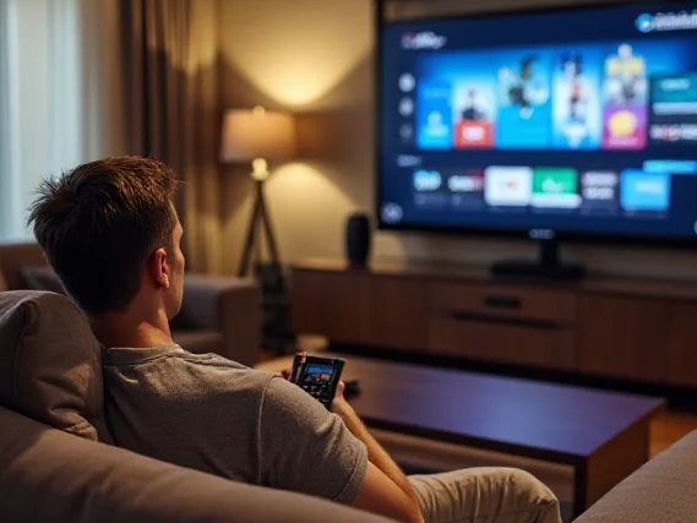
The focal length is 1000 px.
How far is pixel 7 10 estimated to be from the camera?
4.77 m

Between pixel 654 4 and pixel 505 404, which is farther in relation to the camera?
pixel 654 4

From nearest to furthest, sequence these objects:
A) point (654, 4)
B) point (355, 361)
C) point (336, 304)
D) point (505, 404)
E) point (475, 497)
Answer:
point (475, 497) < point (505, 404) < point (355, 361) < point (654, 4) < point (336, 304)

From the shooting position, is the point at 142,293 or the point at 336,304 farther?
the point at 336,304

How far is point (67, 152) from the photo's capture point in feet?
16.9

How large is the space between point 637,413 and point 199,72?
377cm

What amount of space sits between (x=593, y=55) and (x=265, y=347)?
2.28 metres

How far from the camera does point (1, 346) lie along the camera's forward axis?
46.6 inches

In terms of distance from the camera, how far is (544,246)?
4668 mm

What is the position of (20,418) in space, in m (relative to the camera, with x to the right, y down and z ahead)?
(-0.39, 0.19, 1.18)

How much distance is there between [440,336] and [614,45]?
1.53 metres

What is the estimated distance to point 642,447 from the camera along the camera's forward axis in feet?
9.13

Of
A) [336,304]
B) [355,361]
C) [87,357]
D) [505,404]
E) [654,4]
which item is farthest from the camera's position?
[336,304]

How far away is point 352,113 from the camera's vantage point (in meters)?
5.42

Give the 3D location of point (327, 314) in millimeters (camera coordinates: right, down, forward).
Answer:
(-107, 269, 5087)

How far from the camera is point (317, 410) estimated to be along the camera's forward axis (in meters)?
1.24

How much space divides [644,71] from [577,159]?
1.59 ft

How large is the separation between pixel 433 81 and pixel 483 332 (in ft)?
4.17

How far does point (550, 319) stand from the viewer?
4431mm

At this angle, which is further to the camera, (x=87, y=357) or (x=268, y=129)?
(x=268, y=129)

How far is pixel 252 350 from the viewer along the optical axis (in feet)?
13.3

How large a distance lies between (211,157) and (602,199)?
2.38 m

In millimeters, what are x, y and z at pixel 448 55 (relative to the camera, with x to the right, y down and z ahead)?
(488, -1001, 4859)
